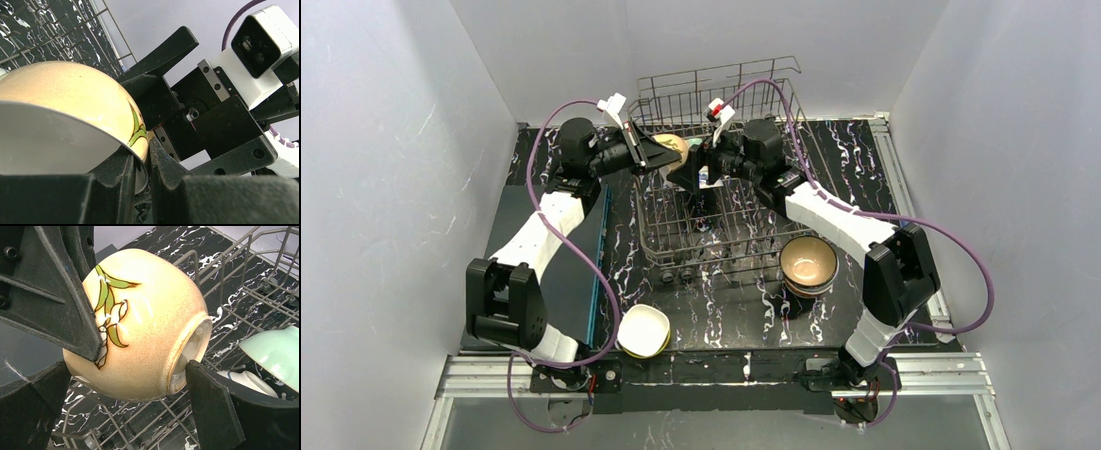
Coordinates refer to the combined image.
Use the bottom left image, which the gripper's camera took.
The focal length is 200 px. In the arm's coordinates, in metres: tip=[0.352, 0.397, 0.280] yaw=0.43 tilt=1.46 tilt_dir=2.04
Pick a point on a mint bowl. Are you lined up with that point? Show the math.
Mint bowl: pixel (294, 359)
Spot straight below the gripper: (126, 364)
Gap right in the picture ≈ 0.167 m
Gap up in the picture ≈ 0.043 m
Picture right, in the arm's axes = (cos(yaw), sin(yaw)) = (cos(0.43), sin(0.43)) = (0.909, 0.417)
Picture up, in the arm's axes = (-sin(yaw), cos(yaw)) = (-0.417, 0.909)
Move = gap right × picture right + gap up × picture up = 0.167 × (0.909, 0.417) + 0.043 × (-0.417, 0.909) = (0.134, 0.109) m
Target = tip + move = (0.352, 0.397) + (0.134, 0.109) = (0.486, 0.506) m
Distance to move = √(0.134² + 0.109²) = 0.173 m
Lined up (within 0.02 m)? 0.173 ≥ 0.02, so no
